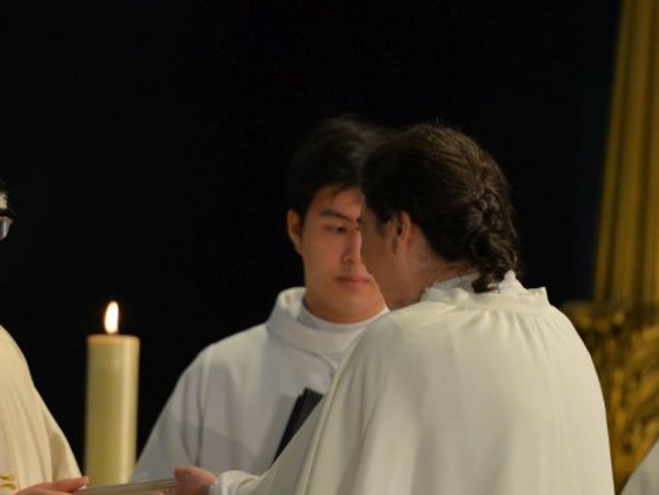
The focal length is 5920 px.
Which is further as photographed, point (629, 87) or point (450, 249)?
point (629, 87)

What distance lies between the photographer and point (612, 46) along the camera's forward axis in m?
19.4

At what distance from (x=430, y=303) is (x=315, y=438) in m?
0.35

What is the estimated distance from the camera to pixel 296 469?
1057 cm

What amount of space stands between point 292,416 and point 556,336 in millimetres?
1928

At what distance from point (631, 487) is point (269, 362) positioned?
924 mm

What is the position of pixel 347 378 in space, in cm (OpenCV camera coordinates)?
(3, 23, 1048)

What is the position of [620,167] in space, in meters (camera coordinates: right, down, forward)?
(0.81, -0.22, 16.57)

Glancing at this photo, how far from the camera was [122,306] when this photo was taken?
1811 cm

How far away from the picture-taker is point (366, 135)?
44.0ft

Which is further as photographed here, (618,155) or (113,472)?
(618,155)

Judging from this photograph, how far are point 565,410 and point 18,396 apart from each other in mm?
2080

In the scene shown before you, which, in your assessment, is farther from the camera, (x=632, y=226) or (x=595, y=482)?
(x=632, y=226)

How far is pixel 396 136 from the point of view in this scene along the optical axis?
1104 centimetres

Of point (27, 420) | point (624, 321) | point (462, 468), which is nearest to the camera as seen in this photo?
point (462, 468)

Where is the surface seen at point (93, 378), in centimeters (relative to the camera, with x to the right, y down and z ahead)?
(-45, 25, 1133)

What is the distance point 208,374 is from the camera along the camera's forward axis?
1365cm

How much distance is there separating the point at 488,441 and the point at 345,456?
0.84 feet

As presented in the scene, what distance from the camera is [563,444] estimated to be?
10.5 m

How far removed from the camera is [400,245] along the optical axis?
10743 millimetres

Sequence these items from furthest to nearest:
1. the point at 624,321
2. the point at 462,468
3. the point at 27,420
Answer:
the point at 624,321
the point at 27,420
the point at 462,468

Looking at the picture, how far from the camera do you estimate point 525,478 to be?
10.4 meters

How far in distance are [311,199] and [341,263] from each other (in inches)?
7.2
